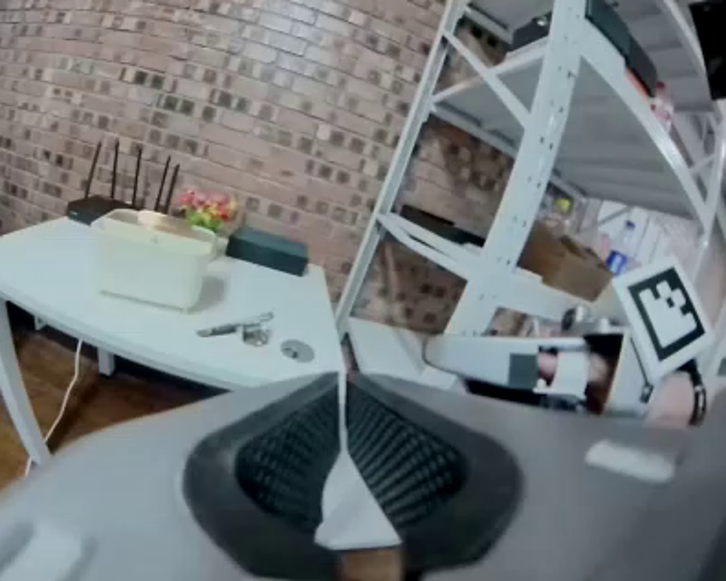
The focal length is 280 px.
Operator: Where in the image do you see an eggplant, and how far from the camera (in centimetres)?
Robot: no eggplant visible
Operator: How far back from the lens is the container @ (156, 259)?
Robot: about 36.6 centimetres
